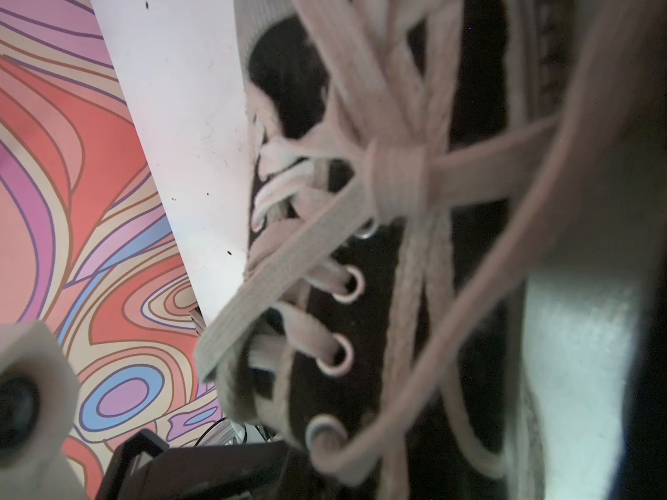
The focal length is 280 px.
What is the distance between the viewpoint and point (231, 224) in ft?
0.82

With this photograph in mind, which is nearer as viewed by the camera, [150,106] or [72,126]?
[150,106]

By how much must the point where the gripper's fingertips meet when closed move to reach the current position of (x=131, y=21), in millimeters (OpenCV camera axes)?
(-174, -235, 143)

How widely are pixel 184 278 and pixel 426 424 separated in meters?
0.52

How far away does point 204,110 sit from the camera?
0.21m

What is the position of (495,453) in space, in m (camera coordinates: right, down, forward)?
(0.039, 0.045, 0.068)

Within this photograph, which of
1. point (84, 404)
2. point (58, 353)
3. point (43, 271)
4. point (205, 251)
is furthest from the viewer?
point (84, 404)

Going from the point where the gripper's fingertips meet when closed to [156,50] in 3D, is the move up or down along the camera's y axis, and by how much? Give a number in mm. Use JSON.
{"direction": "up", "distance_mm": 203}

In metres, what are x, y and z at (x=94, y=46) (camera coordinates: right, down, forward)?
(-0.306, -0.243, 0.351)

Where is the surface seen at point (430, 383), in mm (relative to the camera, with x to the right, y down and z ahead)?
(21, 27, 61)

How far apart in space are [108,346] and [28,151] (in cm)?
28.0

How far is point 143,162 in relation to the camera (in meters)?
0.41

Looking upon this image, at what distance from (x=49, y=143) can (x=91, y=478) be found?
1.679 feet

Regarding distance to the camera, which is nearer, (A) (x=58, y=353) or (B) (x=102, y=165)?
(A) (x=58, y=353)

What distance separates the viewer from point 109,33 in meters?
0.29

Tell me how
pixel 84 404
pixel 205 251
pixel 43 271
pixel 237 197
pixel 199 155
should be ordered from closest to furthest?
pixel 237 197 → pixel 199 155 → pixel 205 251 → pixel 43 271 → pixel 84 404

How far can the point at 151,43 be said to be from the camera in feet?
0.74

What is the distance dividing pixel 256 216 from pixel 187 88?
0.585ft

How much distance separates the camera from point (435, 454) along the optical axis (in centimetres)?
6.4

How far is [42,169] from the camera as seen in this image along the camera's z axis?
0.34m

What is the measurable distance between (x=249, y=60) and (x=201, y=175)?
19.2cm

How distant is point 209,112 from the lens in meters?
0.20

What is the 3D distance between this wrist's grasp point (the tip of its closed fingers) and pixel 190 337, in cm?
52.4

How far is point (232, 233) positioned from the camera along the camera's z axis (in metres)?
0.26

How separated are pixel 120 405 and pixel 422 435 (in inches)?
23.85

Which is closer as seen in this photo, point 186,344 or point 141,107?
point 141,107
